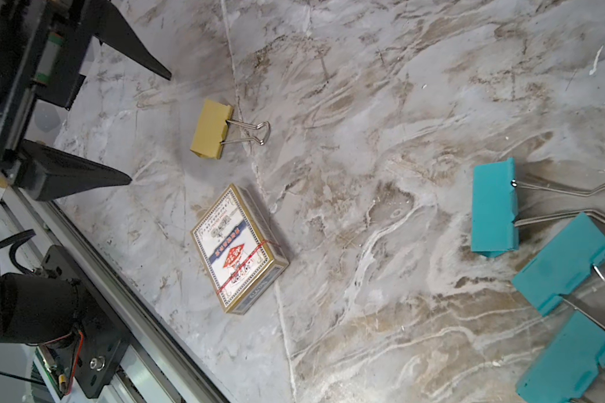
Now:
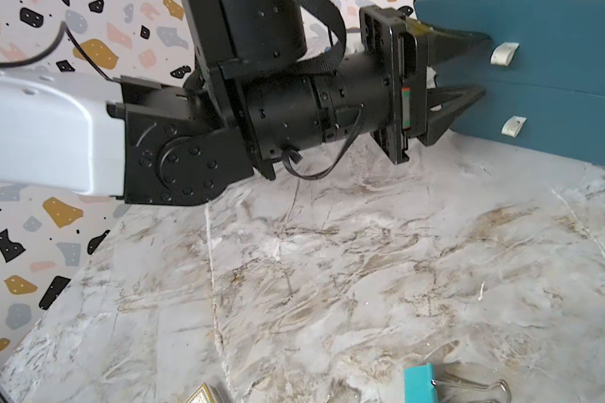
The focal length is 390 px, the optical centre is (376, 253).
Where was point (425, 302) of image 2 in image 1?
[507, 82]
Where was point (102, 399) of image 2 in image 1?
[135, 201]
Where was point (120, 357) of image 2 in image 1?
[147, 158]
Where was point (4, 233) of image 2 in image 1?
out of view
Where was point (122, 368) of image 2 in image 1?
[149, 170]
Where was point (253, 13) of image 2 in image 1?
out of view
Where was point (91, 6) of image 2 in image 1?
out of view
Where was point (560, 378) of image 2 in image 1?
out of view
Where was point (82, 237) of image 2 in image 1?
hidden
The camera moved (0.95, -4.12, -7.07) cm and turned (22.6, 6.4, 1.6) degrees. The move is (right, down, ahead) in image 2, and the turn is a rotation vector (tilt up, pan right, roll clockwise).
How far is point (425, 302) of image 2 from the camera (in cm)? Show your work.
Match in image 1: (507, 82)
Lens distortion: small, but non-square pixels can throw off triangulation
Depth by eye ~ 35.8 cm
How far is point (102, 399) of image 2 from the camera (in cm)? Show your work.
Match in image 1: (135, 201)
Lens distortion: small, but non-square pixels can throw off triangulation
Depth by eye ~ 45.0 cm
